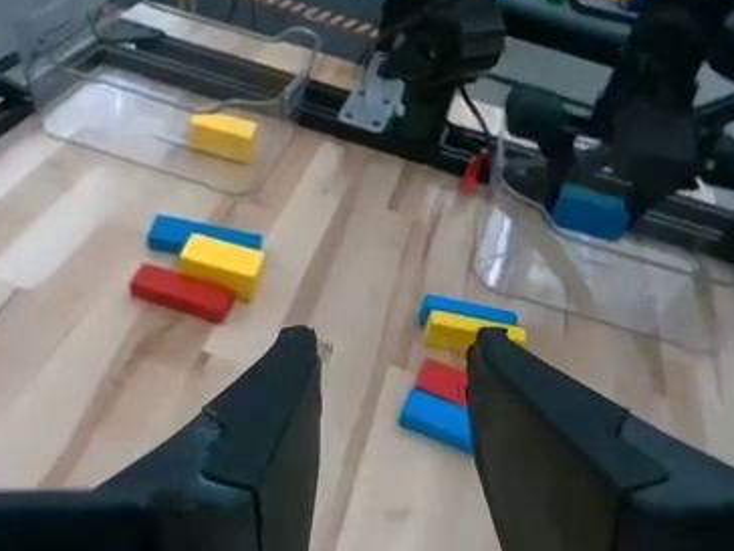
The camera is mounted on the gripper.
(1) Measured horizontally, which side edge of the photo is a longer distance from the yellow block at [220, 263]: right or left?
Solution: right
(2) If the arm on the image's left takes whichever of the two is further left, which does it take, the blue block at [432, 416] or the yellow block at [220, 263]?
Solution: the yellow block
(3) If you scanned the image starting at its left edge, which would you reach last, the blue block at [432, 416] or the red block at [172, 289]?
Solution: the blue block
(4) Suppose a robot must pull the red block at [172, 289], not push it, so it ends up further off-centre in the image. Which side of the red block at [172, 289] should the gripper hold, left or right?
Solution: left
